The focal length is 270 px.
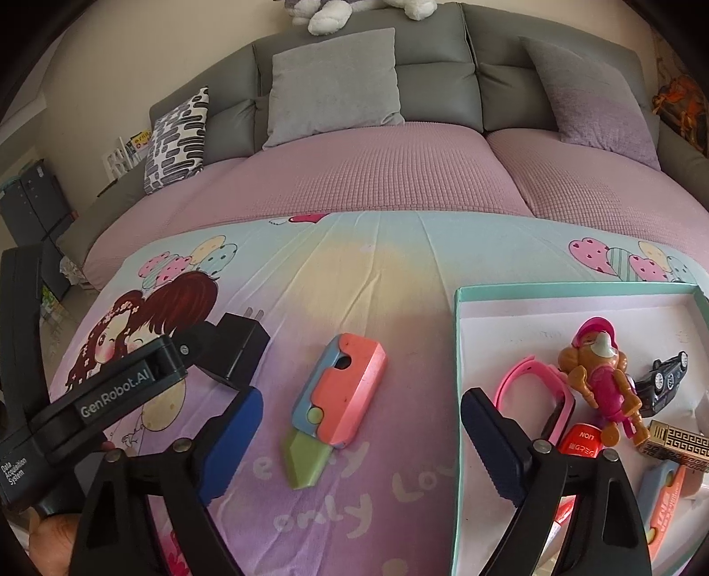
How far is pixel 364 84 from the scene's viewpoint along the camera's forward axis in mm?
525

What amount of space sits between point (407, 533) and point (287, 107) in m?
0.858

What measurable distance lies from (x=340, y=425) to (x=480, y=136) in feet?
2.525

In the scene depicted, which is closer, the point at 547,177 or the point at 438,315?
the point at 438,315

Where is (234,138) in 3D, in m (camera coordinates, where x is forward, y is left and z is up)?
(0.792, 0.469, 0.656)

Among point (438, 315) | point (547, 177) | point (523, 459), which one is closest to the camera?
point (523, 459)

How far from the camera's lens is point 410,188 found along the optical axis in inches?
13.55

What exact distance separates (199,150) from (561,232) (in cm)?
111.1

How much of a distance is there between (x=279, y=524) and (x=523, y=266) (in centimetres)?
26.4

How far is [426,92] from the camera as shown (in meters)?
0.571

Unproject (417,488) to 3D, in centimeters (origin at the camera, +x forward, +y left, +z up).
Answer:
(12.4, -3.2, -9.6)

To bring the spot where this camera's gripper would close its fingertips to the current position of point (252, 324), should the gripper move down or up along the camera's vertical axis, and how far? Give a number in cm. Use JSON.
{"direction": "up", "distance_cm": 2.8}

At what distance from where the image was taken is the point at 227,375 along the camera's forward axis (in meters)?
0.164

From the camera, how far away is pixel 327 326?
20.5cm

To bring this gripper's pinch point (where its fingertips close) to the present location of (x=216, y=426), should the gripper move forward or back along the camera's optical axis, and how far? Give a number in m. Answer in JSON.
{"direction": "back", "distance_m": 0.051}

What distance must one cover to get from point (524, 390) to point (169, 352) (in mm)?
185

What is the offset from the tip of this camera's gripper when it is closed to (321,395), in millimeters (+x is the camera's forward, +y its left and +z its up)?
(24, 23, -12)

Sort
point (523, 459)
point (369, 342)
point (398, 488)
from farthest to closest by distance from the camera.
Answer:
point (369, 342) → point (398, 488) → point (523, 459)

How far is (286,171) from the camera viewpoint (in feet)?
1.546

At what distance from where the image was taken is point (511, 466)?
65mm

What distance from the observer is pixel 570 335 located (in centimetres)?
15.2

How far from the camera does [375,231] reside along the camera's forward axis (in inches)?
10.62

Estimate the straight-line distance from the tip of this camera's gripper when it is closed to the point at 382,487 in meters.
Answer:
0.061

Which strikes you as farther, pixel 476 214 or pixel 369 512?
pixel 476 214

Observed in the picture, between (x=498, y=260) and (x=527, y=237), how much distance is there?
0.055m

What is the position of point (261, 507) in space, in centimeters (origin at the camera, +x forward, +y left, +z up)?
(12.9, 6.1, -12.0)

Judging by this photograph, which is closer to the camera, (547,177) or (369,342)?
(369,342)
